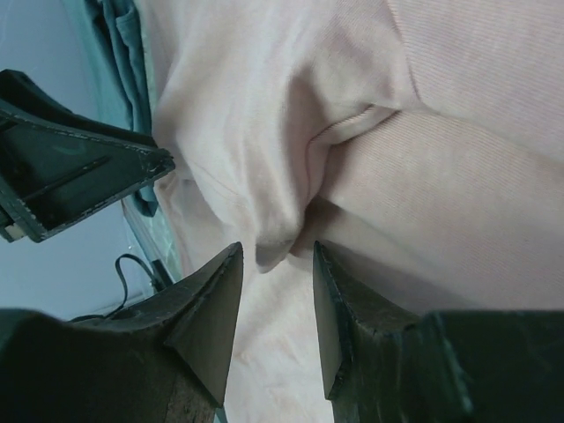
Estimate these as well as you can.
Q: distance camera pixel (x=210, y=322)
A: From the viewpoint of this photo, pixel (x=210, y=322) is 0.093m away.
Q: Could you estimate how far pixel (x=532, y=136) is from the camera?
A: The distance from the camera to pixel (x=532, y=136) is 0.067m.
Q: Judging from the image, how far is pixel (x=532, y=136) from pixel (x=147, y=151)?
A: Straight-line distance, pixel (x=532, y=136) to pixel (x=147, y=151): 0.194m.
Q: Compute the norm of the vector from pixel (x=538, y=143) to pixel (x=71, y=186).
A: Pixel (x=538, y=143) and pixel (x=71, y=186) sit about 0.220m from each other.
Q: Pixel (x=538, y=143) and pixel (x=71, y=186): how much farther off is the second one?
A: The additional distance from the camera to pixel (x=71, y=186), beyond pixel (x=538, y=143), is 0.132m.
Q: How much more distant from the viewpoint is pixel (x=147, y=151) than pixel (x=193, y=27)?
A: Relative to the camera, pixel (x=147, y=151) is deeper than pixel (x=193, y=27) by 0.036m.
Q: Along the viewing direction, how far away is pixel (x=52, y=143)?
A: Relative to the camera, pixel (x=52, y=143) sits at a depth of 0.192m.
